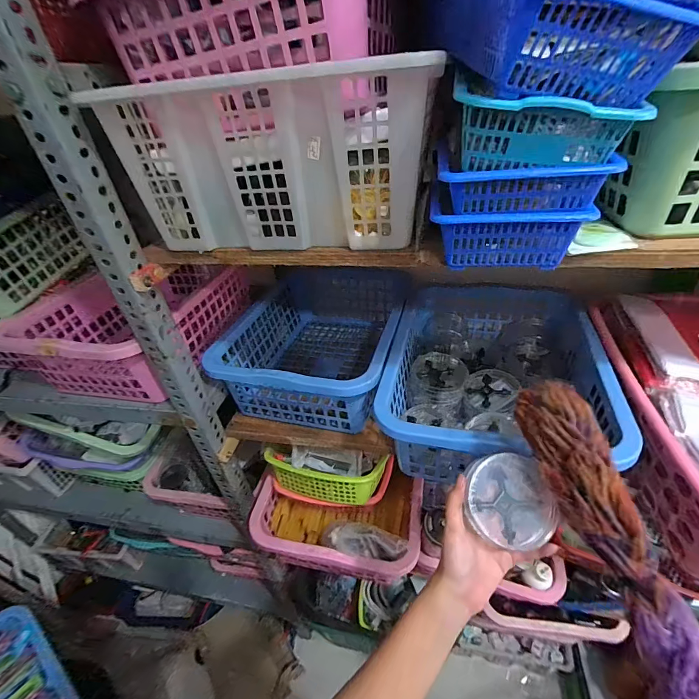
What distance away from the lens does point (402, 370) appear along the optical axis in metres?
0.621

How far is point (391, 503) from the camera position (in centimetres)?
76.7

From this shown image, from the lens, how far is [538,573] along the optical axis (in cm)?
72.0

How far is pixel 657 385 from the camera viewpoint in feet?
1.582

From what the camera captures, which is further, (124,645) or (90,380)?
(124,645)

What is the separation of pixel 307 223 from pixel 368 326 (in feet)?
1.734

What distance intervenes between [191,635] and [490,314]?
145.1 centimetres

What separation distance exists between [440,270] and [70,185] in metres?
0.630

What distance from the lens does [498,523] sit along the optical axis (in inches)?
14.81

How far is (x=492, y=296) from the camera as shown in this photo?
2.574 ft

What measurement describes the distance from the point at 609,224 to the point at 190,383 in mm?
584

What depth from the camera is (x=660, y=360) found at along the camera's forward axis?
0.494 m

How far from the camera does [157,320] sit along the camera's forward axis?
0.505 m

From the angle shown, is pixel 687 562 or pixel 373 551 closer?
pixel 687 562

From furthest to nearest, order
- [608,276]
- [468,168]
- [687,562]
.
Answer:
1. [608,276]
2. [687,562]
3. [468,168]

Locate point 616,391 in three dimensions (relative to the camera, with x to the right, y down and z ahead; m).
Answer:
(0.350, 0.056, 0.488)

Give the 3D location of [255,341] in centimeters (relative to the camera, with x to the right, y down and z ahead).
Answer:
(-19.7, -1.6, 77.8)

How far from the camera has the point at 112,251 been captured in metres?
0.431

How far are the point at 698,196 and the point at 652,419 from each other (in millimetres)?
256

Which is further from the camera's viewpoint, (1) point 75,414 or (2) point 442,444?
(1) point 75,414

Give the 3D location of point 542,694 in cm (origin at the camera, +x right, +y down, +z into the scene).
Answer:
(57.5, 102.8, 110.6)

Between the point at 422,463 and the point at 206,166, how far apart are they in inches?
18.61

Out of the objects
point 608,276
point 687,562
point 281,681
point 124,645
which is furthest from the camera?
point 124,645
